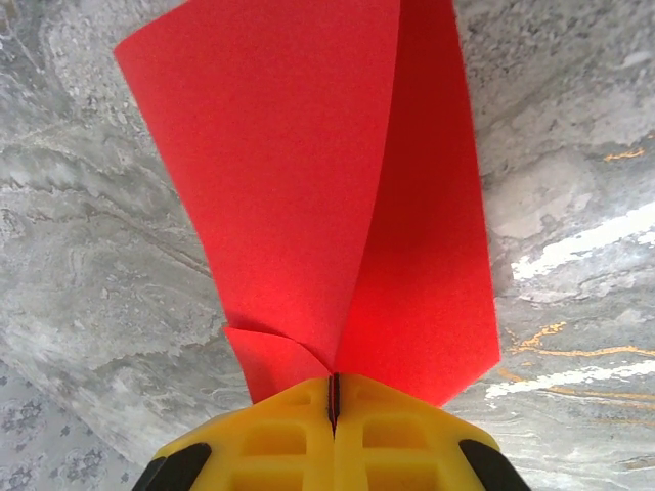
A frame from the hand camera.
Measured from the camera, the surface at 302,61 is 8.9 centimeters away.
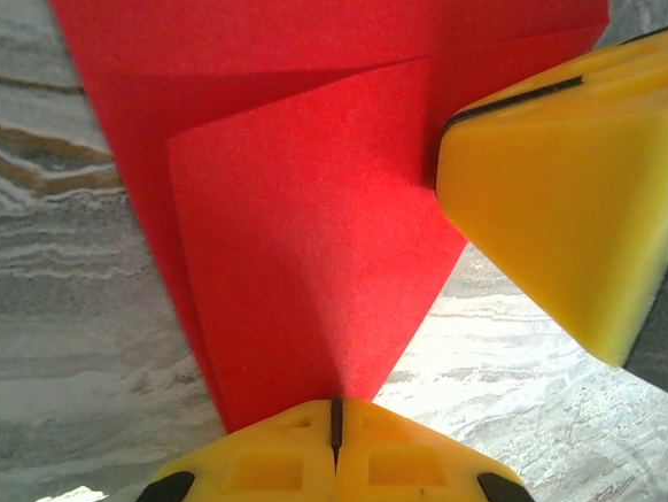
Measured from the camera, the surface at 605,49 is 8.3 centimeters away.
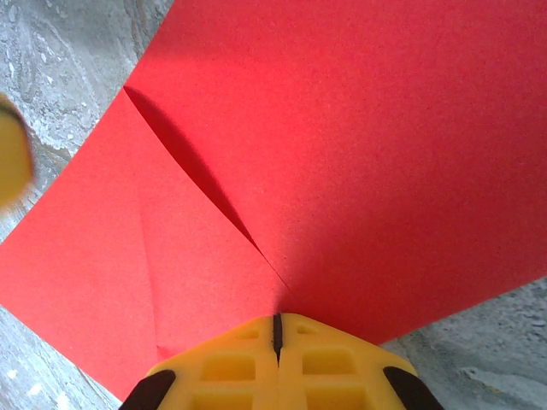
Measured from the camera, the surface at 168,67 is 8.6 centimeters away.
